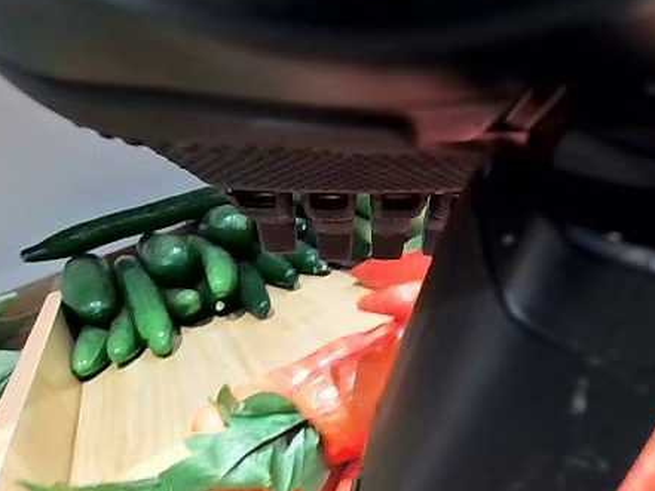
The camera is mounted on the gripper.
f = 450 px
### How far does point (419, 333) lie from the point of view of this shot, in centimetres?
Roughly 6 cm from the viewpoint.

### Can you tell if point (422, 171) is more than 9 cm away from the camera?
no

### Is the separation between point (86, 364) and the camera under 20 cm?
no

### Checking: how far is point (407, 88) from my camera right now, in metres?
That's 0.05 m.

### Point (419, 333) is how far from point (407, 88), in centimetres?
The distance is about 3 cm.

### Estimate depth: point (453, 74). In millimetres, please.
48 mm or so.

